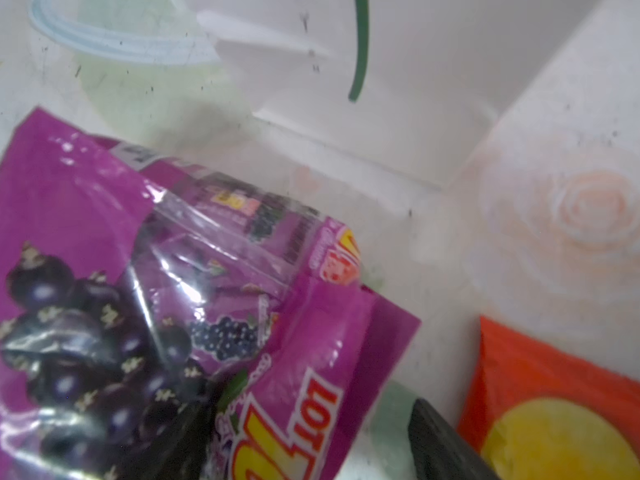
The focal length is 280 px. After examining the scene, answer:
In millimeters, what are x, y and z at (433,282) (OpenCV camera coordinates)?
(53, 19, 131)

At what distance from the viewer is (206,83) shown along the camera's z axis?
0.170m

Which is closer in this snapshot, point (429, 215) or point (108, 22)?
point (429, 215)

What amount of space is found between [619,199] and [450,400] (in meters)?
0.113

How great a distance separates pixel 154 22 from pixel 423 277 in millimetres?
224

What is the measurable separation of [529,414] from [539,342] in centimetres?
3.1

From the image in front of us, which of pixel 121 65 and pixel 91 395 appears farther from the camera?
pixel 121 65

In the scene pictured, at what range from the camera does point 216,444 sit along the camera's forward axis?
0.078 metres

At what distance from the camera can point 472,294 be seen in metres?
0.128

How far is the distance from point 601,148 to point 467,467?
15.1 cm

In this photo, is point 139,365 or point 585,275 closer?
point 139,365

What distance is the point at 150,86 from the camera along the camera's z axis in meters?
0.175

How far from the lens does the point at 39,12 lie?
201 mm

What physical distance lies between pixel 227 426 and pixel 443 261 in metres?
0.109

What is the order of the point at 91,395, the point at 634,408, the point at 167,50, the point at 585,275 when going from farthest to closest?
the point at 167,50 > the point at 585,275 > the point at 634,408 > the point at 91,395

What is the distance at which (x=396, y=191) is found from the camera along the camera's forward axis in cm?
14.2

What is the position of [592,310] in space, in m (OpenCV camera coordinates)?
(0.116, 0.029, 0.122)

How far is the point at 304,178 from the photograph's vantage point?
5.84 inches

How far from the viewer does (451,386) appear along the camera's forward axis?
0.120m

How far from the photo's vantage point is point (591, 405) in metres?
0.103

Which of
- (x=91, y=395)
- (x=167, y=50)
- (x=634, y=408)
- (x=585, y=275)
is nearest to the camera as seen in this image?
(x=91, y=395)

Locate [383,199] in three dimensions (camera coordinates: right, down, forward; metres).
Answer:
(0.031, -0.018, 0.142)

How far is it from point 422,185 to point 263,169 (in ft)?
0.270
